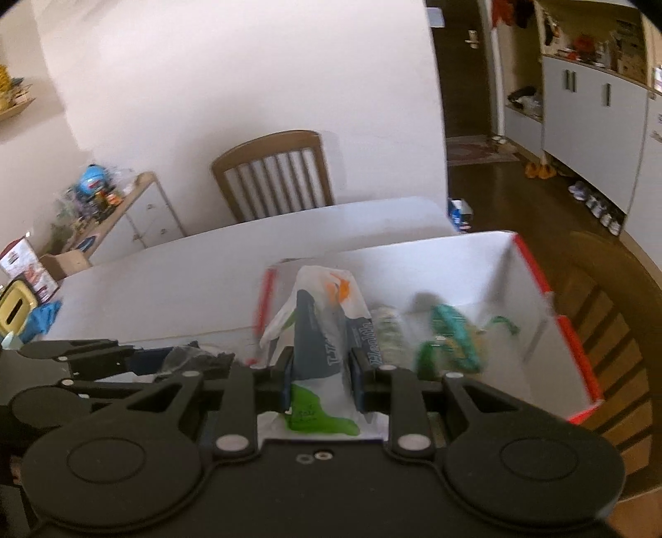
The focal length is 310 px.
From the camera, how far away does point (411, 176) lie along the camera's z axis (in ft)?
4.202

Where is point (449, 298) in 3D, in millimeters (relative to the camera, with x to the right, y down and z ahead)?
(153, 18, 361)

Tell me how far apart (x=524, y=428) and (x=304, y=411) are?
84mm

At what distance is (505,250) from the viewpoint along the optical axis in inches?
12.09

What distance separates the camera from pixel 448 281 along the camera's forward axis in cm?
34.4

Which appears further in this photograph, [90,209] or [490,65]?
[490,65]

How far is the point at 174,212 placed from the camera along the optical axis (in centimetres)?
134.3

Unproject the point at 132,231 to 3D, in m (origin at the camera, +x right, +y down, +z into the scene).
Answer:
(-0.754, -0.206, 1.025)

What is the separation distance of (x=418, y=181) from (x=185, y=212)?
1.101 meters

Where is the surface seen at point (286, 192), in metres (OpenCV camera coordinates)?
(-0.164, -0.388, 1.265)

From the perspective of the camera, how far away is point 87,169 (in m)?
1.038

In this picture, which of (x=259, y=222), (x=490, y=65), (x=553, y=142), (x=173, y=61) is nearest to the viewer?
(x=259, y=222)

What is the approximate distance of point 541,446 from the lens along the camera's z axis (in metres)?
0.047

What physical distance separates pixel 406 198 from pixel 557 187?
6.709 ft

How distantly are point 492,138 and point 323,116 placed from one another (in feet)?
6.789

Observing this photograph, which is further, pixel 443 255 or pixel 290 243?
pixel 290 243

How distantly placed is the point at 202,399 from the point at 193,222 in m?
1.476

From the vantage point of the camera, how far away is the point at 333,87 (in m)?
1.012

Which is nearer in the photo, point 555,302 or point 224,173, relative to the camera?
point 555,302

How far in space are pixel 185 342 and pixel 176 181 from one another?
1074 mm

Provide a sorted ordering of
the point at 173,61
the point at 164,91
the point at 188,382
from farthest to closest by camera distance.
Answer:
the point at 164,91
the point at 173,61
the point at 188,382

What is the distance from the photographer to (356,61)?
3.077 feet

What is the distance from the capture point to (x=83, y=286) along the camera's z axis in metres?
0.687
